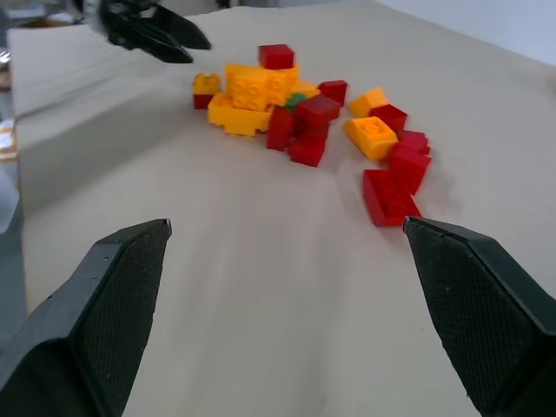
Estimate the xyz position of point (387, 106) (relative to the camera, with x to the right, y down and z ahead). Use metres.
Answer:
(0.128, -0.114, 0.383)

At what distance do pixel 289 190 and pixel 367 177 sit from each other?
67mm

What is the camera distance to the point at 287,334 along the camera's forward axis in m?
0.203

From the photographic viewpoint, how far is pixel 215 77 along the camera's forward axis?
389 millimetres

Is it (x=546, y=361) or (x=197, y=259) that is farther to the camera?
(x=197, y=259)

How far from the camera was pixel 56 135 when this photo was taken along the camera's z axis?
0.349 meters

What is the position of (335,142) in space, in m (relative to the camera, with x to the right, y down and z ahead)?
(0.066, -0.068, 0.360)

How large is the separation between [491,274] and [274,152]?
0.946ft

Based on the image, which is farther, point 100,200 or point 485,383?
point 100,200

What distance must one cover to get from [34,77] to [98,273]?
49.5 cm

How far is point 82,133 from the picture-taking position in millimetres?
352

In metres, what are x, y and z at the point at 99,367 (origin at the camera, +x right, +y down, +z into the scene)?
(-0.030, 0.028, 0.060)

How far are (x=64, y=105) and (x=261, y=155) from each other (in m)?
0.243

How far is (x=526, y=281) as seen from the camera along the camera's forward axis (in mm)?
64

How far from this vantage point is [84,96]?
1.335 ft

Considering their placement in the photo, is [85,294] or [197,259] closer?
[85,294]

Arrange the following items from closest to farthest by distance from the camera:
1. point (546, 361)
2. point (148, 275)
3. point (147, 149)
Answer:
point (546, 361), point (148, 275), point (147, 149)

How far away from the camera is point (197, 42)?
39.3 centimetres

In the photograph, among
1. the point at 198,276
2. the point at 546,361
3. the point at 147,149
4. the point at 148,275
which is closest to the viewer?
the point at 546,361

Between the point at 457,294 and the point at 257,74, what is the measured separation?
300mm

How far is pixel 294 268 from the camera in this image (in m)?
0.241

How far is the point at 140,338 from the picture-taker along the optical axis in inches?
3.03

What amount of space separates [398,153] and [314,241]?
4.55 inches
